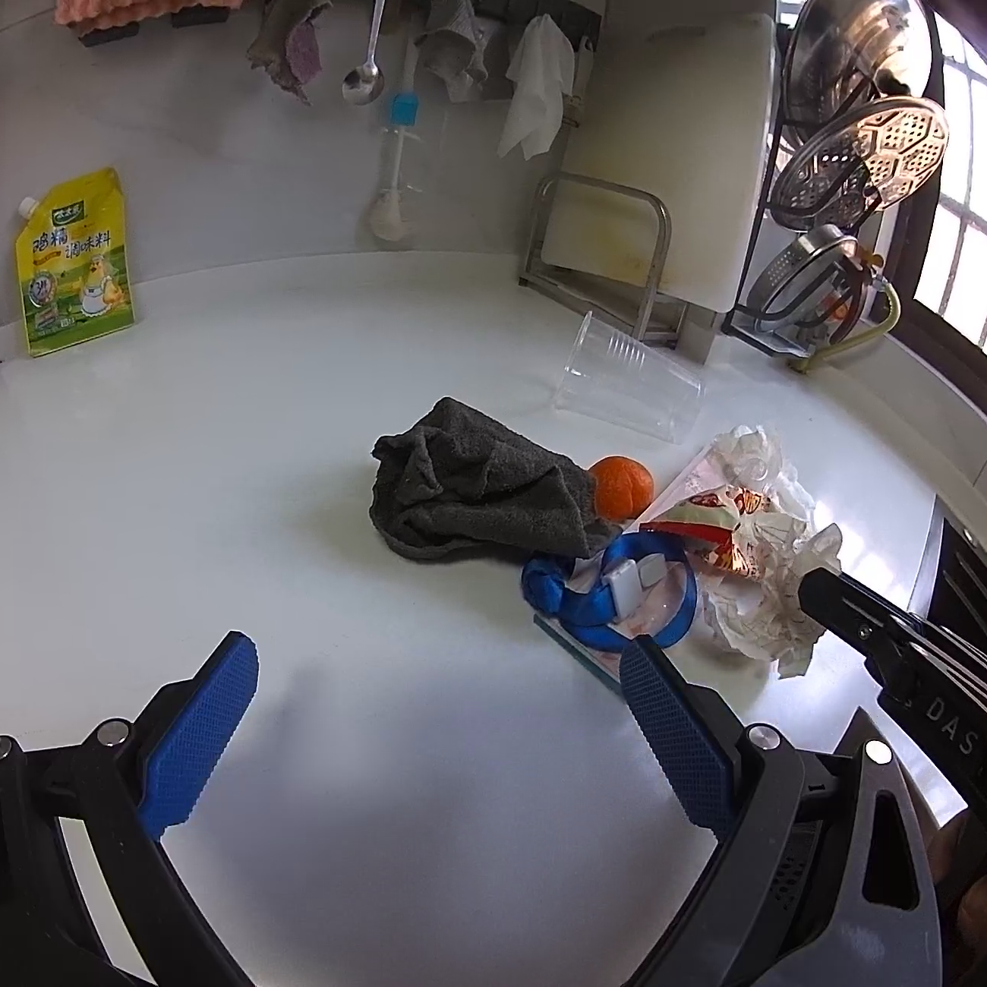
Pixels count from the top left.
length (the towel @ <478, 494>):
9.5 cm
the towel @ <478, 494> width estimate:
6.2 cm
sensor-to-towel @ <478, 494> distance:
18.1 cm
